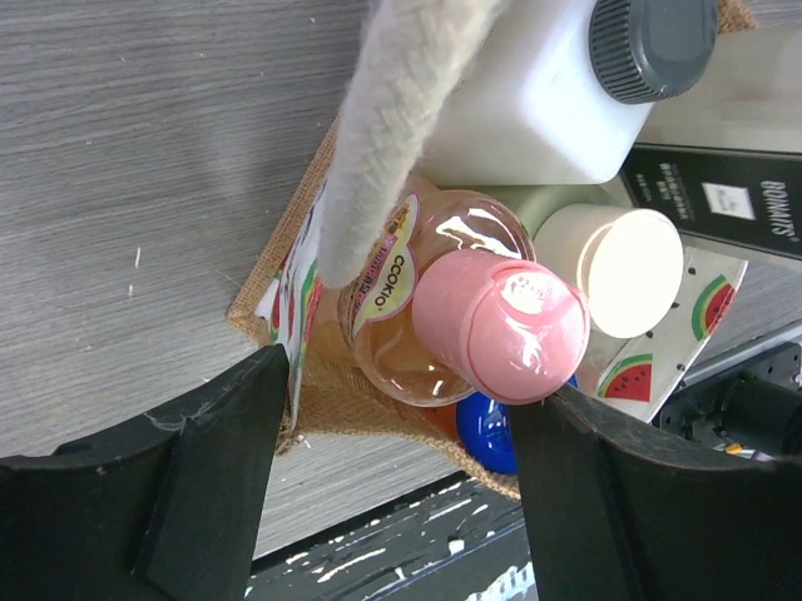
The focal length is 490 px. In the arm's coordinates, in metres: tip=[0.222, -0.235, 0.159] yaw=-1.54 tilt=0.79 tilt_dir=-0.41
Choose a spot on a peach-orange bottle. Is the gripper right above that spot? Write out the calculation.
Peach-orange bottle: pixel (401, 288)
Where the gripper would land: (393, 358)
Error right in the picture ≈ -0.004 m
Error up in the picture ≈ 0.024 m
Picture right, in the arm's axes = (cos(yaw), sin(yaw)) = (cos(-1.54), sin(-1.54)) = (0.031, -1.000)
Picture up, in the arm's axes = (-sin(yaw), cos(yaw)) = (1.000, 0.031)
Move = error right × picture right + error up × picture up = -0.004 × (0.031, -1.000) + 0.024 × (1.000, 0.031) = (0.024, 0.005) m
Target = tip + move = (0.222, -0.235) + (0.024, 0.005) = (0.246, -0.230) m
Distance to move = √(0.024² + 0.005²) = 0.025 m
Lined up (within 0.02 m)? 0.025 ≥ 0.02, so no
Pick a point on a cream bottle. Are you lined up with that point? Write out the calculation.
Cream bottle: pixel (620, 268)
Where the gripper would land: (393, 358)
Error right in the picture ≈ 0.083 m
Error up in the picture ≈ 0.025 m
Picture right, in the arm's axes = (cos(yaw), sin(yaw)) = (cos(-1.54), sin(-1.54)) = (0.031, -1.000)
Picture up, in the arm's axes = (-sin(yaw), cos(yaw)) = (1.000, 0.031)
Move = error right × picture right + error up × picture up = 0.083 × (0.031, -1.000) + 0.025 × (1.000, 0.031) = (0.028, -0.082) m
Target = tip + move = (0.222, -0.235) + (0.028, -0.082) = (0.250, -0.317) m
Distance to move = √(0.028² + (-0.082)²) = 0.087 m
Lined up (within 0.02 m)? 0.087 ≥ 0.02, so no
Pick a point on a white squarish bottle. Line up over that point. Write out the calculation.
White squarish bottle: pixel (526, 99)
Where the gripper would land: (393, 358)
Error right in the picture ≈ 0.033 m
Error up in the picture ≈ 0.076 m
Picture right, in the arm's axes = (cos(yaw), sin(yaw)) = (cos(-1.54), sin(-1.54)) = (0.031, -1.000)
Picture up, in the arm's axes = (-sin(yaw), cos(yaw)) = (1.000, 0.031)
Move = error right × picture right + error up × picture up = 0.033 × (0.031, -1.000) + 0.076 × (1.000, 0.031) = (0.077, -0.031) m
Target = tip + move = (0.222, -0.235) + (0.077, -0.031) = (0.299, -0.266) m
Distance to move = √(0.077² + (-0.031)²) = 0.083 m
Lined up before moving (within 0.02 m)? 0.083 ≥ 0.02, so no
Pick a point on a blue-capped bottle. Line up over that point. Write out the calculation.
Blue-capped bottle: pixel (483, 432)
Where the gripper would land: (393, 358)
Error right in the picture ≈ 0.044 m
Error up in the picture ≈ -0.038 m
Picture right, in the arm's axes = (cos(yaw), sin(yaw)) = (cos(-1.54), sin(-1.54)) = (0.031, -1.000)
Picture up, in the arm's axes = (-sin(yaw), cos(yaw)) = (1.000, 0.031)
Move = error right × picture right + error up × picture up = 0.044 × (0.031, -1.000) + (-0.038) × (1.000, 0.031) = (-0.037, -0.045) m
Target = tip + move = (0.222, -0.235) + (-0.037, -0.045) = (0.185, -0.280) m
Distance to move = √((-0.037)² + (-0.045)²) = 0.058 m
Lined up before moving (within 0.02 m)? 0.058 ≥ 0.02, so no
